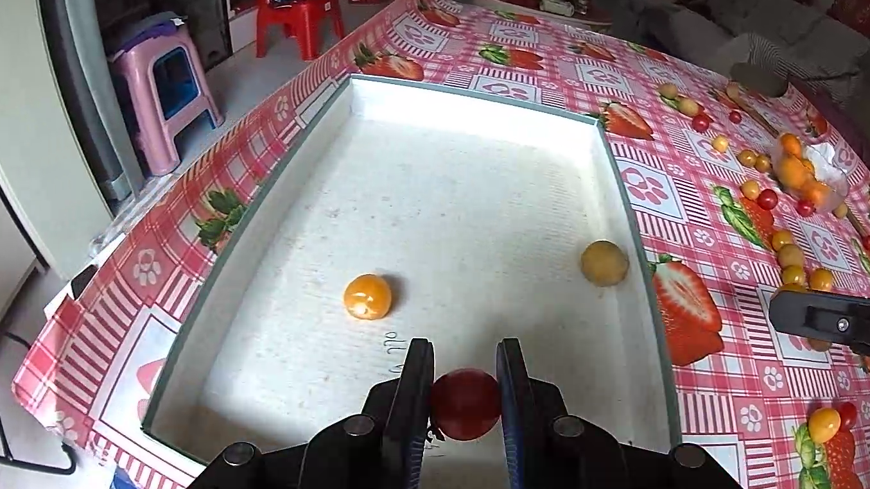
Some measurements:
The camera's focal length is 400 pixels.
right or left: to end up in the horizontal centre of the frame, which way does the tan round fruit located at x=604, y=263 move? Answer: left
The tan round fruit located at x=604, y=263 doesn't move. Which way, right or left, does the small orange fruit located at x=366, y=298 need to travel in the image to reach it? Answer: right
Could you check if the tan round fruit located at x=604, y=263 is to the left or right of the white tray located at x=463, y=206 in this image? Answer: right
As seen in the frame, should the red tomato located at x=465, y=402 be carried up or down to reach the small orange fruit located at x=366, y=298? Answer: up
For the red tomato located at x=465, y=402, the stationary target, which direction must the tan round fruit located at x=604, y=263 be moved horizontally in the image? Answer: left
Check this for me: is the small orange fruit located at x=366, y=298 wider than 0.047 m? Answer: No
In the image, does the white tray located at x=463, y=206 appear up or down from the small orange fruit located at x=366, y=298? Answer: up
